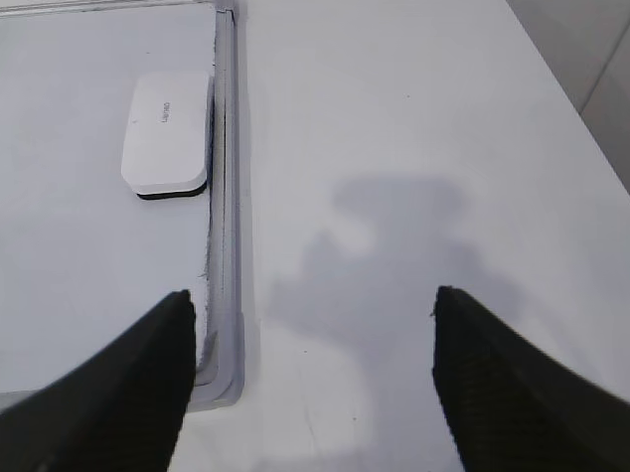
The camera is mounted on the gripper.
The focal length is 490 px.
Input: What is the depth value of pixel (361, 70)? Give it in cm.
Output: 48.0 centimeters.
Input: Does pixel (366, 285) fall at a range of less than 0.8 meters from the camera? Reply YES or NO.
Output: YES.
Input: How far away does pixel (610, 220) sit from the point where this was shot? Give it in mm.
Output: 370 millimeters.
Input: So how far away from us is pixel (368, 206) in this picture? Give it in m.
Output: 0.385 meters.
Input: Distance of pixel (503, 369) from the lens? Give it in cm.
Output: 8.4 centimeters.
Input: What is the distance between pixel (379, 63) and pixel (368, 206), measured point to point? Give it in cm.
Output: 18.2 centimeters.
